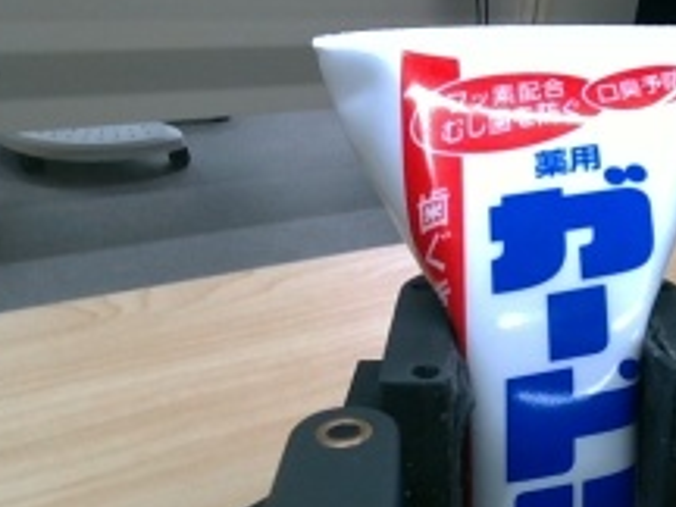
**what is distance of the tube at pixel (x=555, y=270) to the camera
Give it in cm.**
Roughly 8.1 centimetres.

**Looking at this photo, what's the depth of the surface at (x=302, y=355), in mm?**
Roughly 349 millimetres.

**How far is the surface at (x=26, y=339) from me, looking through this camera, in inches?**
Roughly 14.3 inches.

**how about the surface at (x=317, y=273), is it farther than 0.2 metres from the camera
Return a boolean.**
True

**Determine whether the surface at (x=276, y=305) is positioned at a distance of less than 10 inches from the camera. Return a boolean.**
False

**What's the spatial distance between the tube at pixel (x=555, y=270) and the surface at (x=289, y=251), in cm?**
Roughly 142.3 centimetres.

